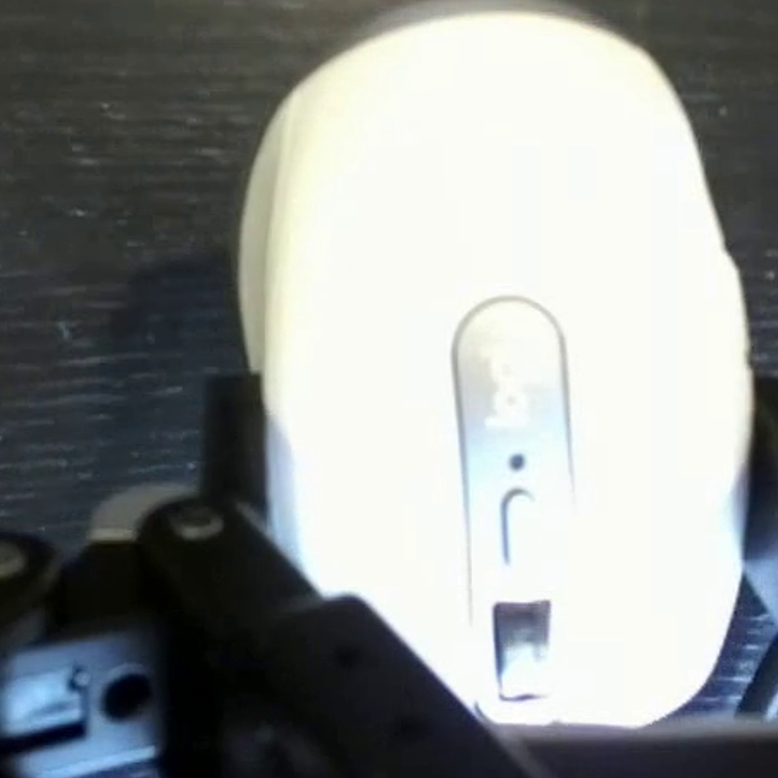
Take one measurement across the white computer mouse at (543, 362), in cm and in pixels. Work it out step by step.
Real size ≈ 5.9 cm
Opposite edges: (264, 401), (745, 334)
Size in the image = √((745 - 264)² + (401 - 334)²) = 486 px
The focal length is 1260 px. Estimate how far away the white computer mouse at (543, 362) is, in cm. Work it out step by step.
Distance = focal length · real size / size in the image = 1260 · 5.9 / 486 = 15.3 cm
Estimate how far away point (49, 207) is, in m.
0.251
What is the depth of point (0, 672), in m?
0.103
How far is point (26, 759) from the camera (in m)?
0.114
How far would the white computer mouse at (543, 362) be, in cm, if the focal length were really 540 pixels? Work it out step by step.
Distance = focal length · real size / size in the image = 540 · 5.9 / 486 = 6.6 cm
